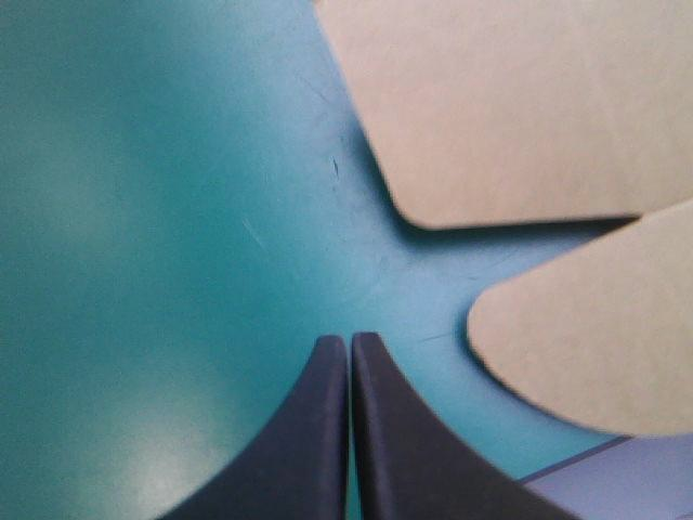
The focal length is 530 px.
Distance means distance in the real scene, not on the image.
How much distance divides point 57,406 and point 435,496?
249 mm

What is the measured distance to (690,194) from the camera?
0.791 ft

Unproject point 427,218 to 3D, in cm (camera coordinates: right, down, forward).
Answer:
(4.0, -0.7, 25.4)

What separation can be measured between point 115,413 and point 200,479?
5.1 centimetres

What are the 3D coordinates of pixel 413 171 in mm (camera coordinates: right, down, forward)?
(34, -29, 255)

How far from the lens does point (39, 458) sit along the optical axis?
0.821 ft

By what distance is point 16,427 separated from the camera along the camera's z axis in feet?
0.84

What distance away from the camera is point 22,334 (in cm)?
26.8

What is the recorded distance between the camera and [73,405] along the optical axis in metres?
0.26

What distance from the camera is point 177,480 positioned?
9.61 inches

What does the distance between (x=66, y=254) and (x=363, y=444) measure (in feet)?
0.79

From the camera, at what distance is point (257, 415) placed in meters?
0.25

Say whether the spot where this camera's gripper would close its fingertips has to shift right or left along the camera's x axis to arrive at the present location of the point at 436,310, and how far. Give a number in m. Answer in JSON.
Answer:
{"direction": "right", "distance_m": 0.044}

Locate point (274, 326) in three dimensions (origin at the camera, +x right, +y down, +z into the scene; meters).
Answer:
(-0.033, 0.045, 0.260)

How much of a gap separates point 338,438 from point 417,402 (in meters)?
0.01

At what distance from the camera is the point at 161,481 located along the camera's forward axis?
9.62 inches

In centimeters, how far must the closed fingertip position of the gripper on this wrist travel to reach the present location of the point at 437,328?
14.3

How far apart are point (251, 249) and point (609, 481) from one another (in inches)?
7.57

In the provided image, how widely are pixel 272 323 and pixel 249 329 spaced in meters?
0.01

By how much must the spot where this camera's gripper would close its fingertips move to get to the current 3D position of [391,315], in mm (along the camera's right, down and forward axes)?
(22, 8, 138)

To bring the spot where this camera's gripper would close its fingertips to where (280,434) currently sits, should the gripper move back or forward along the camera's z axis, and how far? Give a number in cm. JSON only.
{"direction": "back", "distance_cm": 4.2}

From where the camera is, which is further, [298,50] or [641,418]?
[298,50]

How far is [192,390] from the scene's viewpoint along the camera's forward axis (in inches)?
10.02
